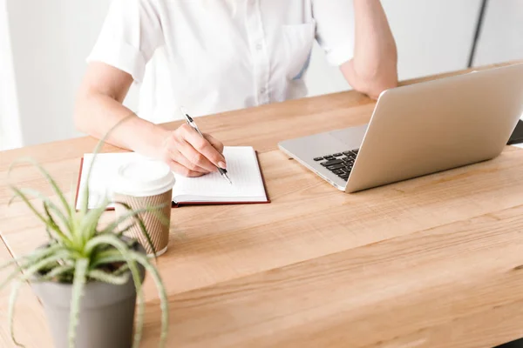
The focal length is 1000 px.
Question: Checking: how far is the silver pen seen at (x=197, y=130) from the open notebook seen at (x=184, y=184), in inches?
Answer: 3.3

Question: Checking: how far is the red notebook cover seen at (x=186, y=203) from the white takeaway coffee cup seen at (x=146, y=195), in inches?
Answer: 7.2

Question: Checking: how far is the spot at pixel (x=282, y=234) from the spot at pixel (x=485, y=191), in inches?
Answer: 13.1

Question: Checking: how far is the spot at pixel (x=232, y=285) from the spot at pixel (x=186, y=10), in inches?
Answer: 28.8

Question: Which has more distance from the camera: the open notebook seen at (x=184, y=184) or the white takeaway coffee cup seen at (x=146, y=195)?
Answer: open notebook

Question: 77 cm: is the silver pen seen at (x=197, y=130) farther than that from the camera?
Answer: Yes

